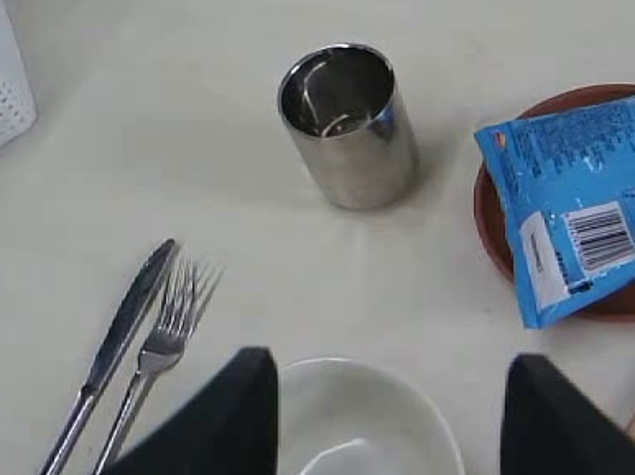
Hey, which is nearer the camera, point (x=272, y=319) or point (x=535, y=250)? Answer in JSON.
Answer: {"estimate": "point (x=535, y=250)"}
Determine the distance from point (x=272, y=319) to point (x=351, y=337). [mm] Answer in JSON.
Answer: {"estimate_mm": 50}
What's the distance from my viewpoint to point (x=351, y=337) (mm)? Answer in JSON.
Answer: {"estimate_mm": 454}
